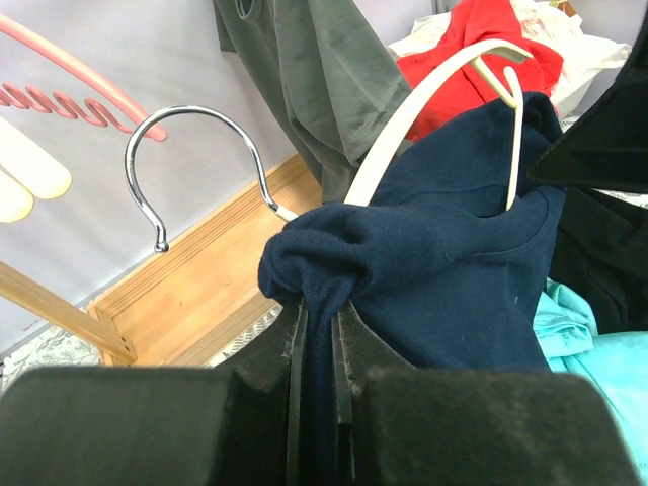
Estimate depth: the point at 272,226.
It's roughly 74 centimetres from the lens.

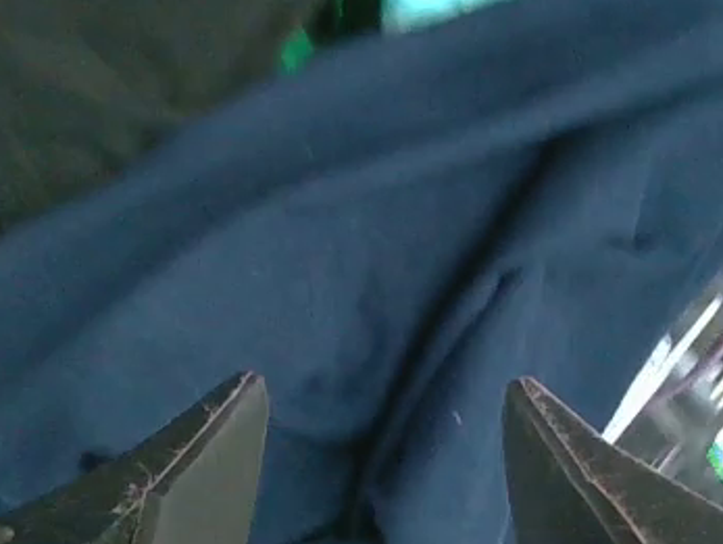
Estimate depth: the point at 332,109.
It's roughly 27 centimetres from the lens.

